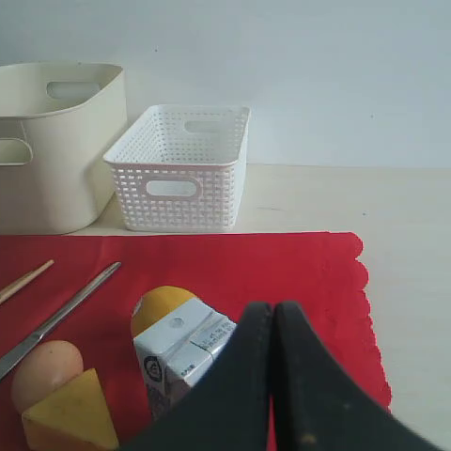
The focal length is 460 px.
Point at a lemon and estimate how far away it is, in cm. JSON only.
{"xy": [162, 300], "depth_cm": 34.3}
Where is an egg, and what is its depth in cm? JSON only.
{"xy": [55, 362], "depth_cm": 31.6}
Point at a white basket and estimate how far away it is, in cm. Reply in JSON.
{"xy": [47, 119], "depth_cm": 45.2}
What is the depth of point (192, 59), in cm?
64.1
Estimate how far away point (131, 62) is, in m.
0.65
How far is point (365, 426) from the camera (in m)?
0.07
